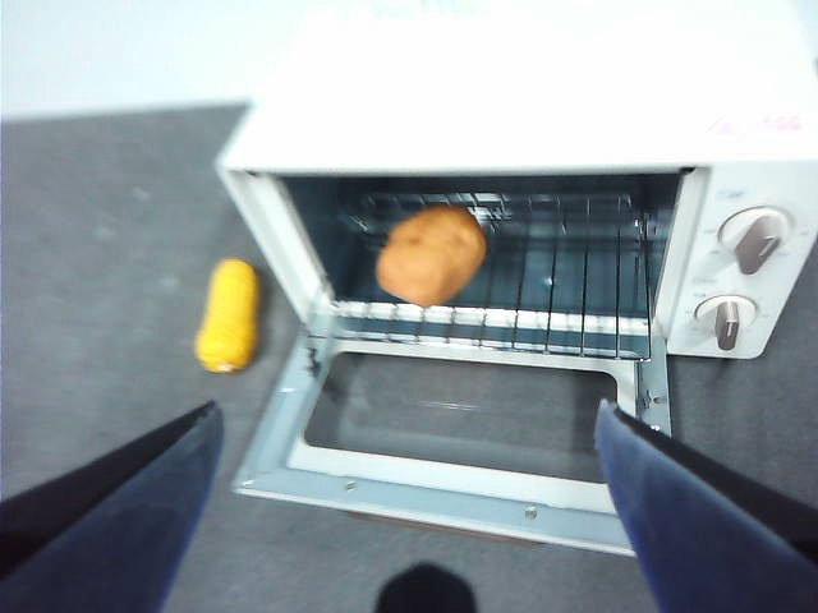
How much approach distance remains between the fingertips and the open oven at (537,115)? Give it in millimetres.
I'd say 251 millimetres.
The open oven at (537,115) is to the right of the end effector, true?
yes
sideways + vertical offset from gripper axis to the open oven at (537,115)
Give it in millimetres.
It's 72 millimetres right and 53 millimetres up.
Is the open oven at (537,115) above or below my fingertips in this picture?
The open oven at (537,115) appears above the fingertips in the picture.
